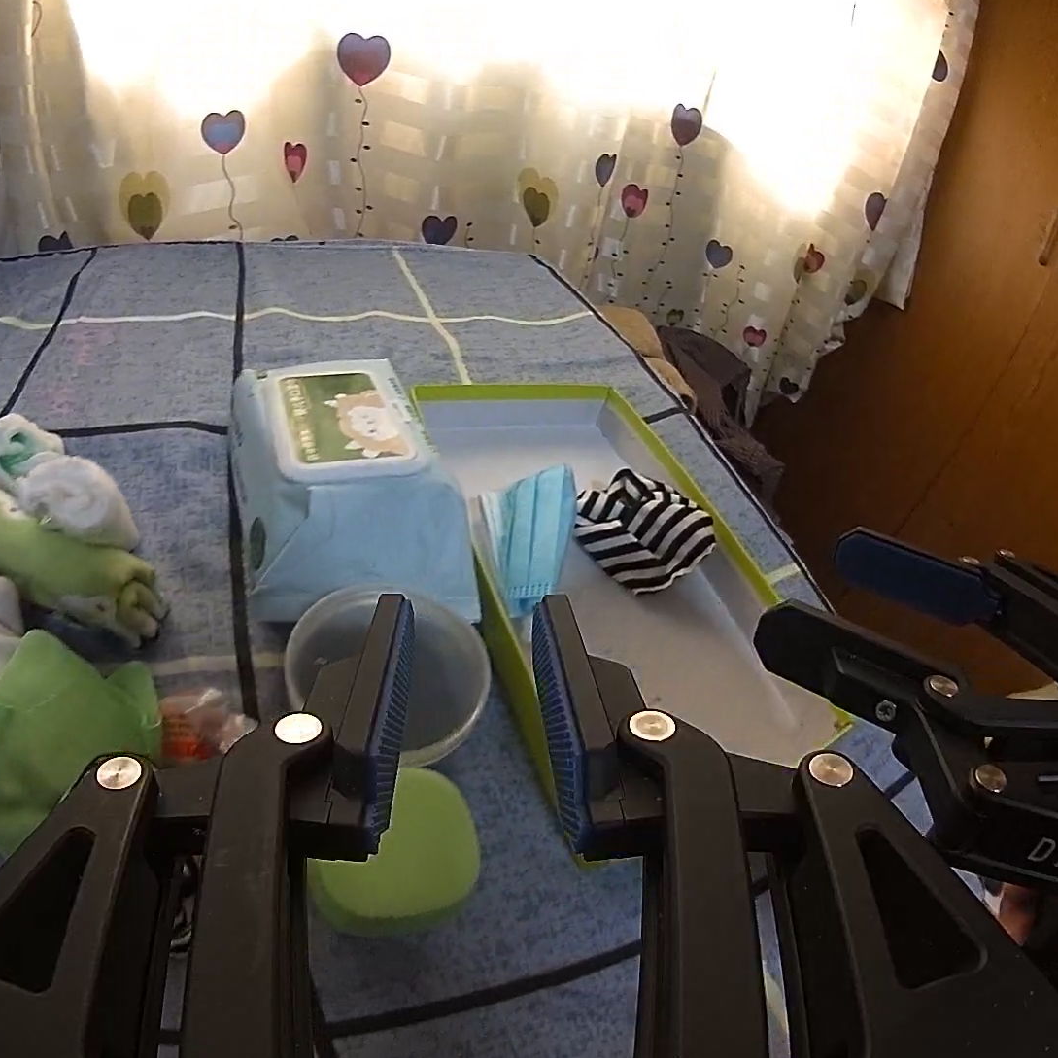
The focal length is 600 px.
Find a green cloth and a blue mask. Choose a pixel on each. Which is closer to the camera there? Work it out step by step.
Green cloth: pixel (10, 750), depth ≈ 13.5 cm
Blue mask: pixel (528, 517), depth ≈ 29.1 cm
Comparison: 13.5 < 29.1
Closer to the camera: green cloth
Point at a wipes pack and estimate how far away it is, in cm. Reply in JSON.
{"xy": [344, 491], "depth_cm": 23.4}
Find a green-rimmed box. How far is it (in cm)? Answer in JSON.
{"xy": [684, 640], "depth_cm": 29.3}
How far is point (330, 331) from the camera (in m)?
0.46
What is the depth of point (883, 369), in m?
0.84
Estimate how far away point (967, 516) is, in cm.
71.5
